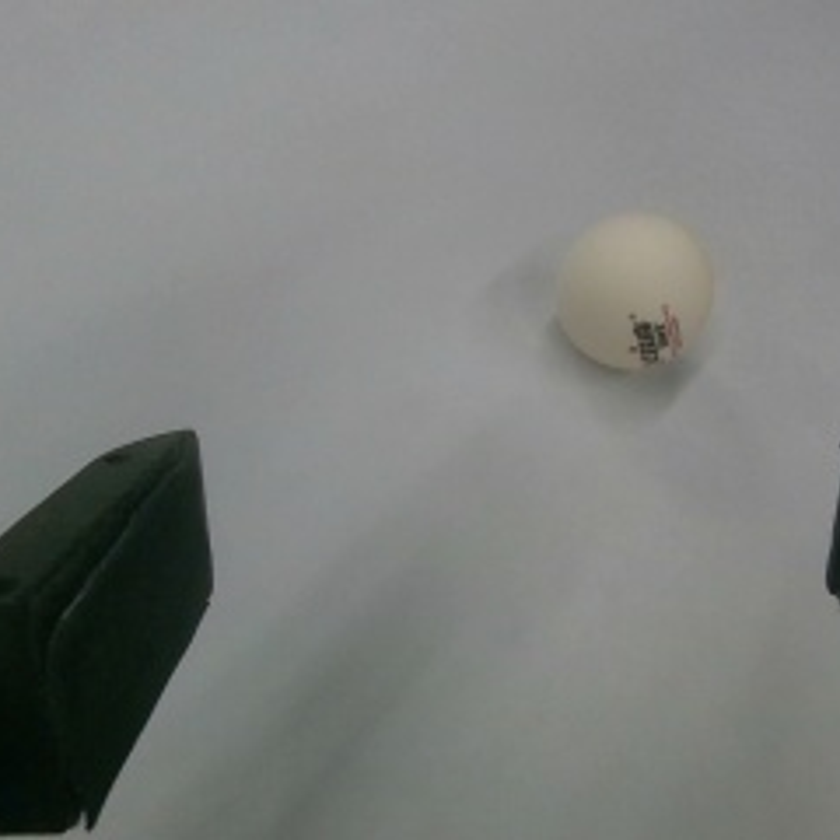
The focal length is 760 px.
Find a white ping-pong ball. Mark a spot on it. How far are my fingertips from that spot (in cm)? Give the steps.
Where the fingertips would meet: at (509, 470), depth ≈ 11.4 cm
White ping-pong ball: at (638, 271), depth ≈ 18.1 cm
Ahead = object depth − fingertip depth = 18.1 − 11.4 = 6.7 cm
Right of the fingertips ≈ 3.6 cm
Down from the fingertips ≈ -4.3 cm
Total distance = √(ahead² + right² + down²) = √(6.7² + 3.6² + (-4.3)²) = 8.7 cm
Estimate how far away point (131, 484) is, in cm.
7.5
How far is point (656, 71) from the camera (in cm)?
30.3
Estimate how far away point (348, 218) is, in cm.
22.5
